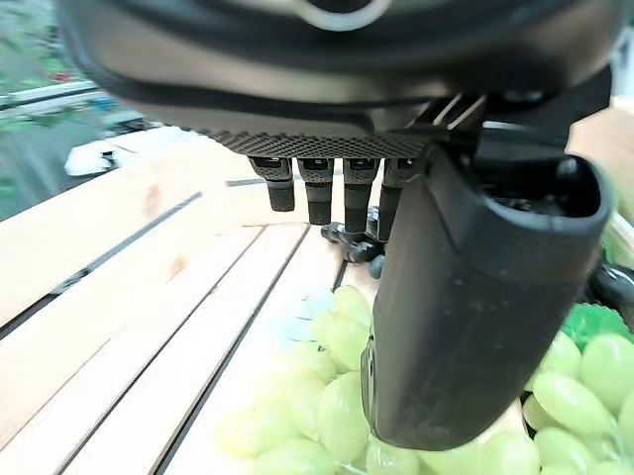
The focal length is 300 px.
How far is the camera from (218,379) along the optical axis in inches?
8.25

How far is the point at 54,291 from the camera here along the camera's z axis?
232 millimetres

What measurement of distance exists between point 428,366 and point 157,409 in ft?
0.67

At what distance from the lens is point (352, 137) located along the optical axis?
2.58 inches

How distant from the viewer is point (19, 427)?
0.20 meters

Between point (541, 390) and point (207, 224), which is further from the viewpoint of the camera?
point (207, 224)

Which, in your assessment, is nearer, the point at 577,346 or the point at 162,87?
the point at 162,87

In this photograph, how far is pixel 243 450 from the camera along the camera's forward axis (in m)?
0.16

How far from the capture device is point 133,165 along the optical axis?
0.971 ft

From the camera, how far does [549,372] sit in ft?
0.48

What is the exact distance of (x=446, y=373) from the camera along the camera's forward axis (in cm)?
6.7

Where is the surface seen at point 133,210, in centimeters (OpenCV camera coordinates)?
(-19.4, -3.7, 29.2)

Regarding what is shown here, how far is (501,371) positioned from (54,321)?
0.979 feet

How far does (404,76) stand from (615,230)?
25.6cm

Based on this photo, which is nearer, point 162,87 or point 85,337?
point 162,87

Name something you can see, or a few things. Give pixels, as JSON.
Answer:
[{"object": "green grapes", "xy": [337, 397]}]

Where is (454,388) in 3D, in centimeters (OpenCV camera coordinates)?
(2.8, 3.2, 6.9)
